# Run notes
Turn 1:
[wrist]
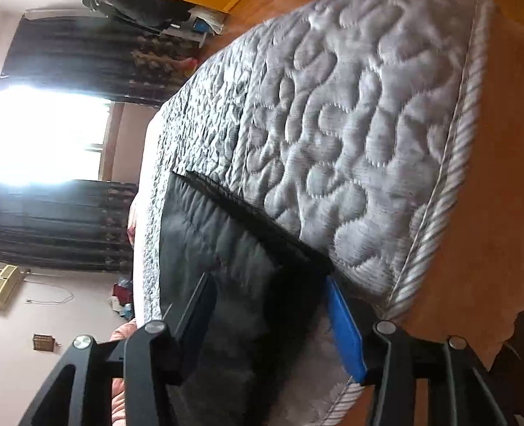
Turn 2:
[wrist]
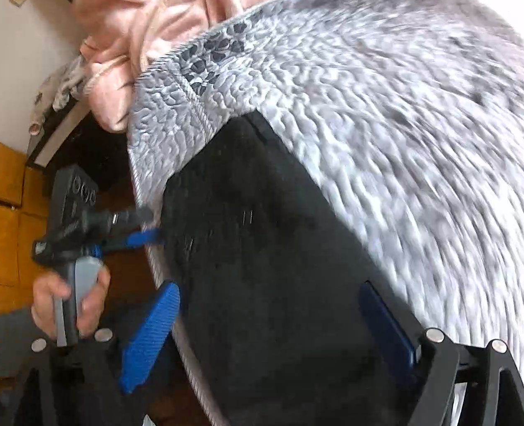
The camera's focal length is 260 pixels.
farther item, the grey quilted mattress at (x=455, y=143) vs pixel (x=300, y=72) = pixel (x=300, y=72)
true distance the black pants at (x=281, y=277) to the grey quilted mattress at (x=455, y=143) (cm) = 25.0
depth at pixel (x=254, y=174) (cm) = 25.5
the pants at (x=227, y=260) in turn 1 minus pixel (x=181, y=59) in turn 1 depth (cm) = -266.5
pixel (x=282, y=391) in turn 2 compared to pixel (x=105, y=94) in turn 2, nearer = pixel (x=282, y=391) in turn 2
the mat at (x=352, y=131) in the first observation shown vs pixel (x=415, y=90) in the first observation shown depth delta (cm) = 2.8
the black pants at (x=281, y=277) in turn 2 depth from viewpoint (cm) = 23.3
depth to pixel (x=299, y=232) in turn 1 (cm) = 14.4
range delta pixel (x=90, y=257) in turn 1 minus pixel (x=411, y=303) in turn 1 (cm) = 283.9
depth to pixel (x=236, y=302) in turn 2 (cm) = 25.2
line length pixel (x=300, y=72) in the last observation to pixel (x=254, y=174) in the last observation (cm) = 17.7
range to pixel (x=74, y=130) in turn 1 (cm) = 258.7
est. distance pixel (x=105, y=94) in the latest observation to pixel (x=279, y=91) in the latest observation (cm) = 28.5
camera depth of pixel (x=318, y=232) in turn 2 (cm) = 22.9
